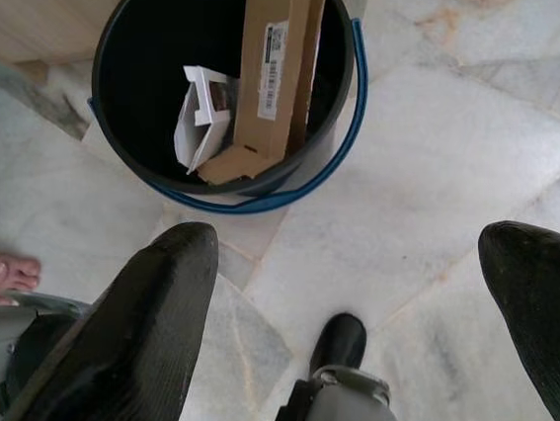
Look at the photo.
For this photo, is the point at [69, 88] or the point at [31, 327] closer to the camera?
The point at [31, 327] is closer.
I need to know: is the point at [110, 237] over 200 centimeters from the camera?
No.
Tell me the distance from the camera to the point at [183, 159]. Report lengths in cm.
44.3 centimeters or so.
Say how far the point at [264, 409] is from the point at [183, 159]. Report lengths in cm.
I get 42.9 centimeters.
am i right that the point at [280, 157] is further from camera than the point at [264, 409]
No.
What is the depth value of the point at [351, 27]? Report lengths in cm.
40.8 centimeters or so.
